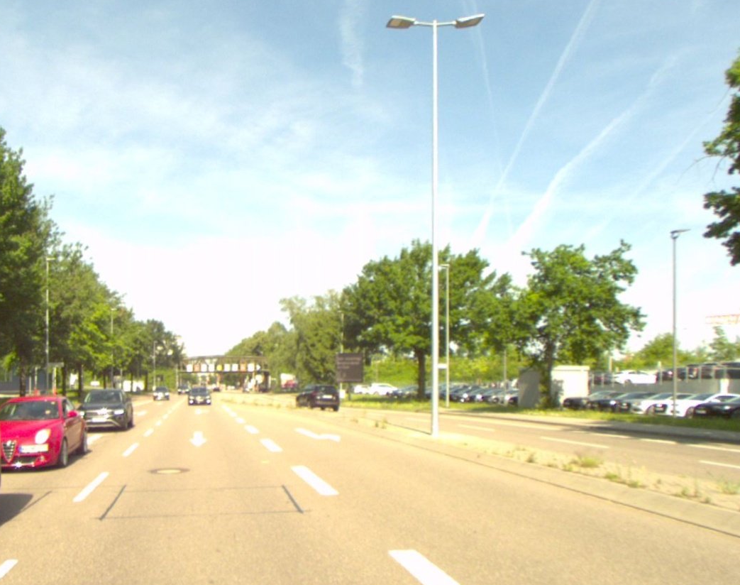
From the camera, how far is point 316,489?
9.85 m

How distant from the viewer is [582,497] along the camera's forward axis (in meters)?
9.10

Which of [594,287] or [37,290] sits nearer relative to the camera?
[37,290]

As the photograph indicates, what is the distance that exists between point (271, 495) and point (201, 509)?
1445mm

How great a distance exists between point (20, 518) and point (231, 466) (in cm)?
561

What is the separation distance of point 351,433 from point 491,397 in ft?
110

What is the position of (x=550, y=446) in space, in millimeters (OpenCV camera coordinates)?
(4344, 4021, 18024)

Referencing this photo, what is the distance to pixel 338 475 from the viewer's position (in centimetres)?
1145

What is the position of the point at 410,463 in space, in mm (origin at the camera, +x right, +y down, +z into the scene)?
(657, 3343, 12964)

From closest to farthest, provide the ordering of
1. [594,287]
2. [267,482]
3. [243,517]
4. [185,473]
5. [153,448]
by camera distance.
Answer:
[243,517], [267,482], [185,473], [153,448], [594,287]

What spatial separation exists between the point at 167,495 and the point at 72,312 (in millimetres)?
40480

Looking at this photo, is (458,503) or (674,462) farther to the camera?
(674,462)

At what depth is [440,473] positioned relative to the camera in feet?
38.1

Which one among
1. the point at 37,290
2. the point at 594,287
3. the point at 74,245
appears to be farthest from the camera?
the point at 74,245

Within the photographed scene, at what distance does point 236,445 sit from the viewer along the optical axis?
1681cm

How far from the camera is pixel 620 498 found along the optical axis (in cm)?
860

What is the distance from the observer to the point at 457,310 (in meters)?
52.6

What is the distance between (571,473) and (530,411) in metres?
28.8

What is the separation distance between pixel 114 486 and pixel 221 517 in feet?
10.7

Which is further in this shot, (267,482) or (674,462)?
(674,462)

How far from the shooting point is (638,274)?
1450 inches

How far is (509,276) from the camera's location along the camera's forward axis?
5657cm

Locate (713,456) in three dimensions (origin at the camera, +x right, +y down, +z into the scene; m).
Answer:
(7.63, 3.97, 17.41)
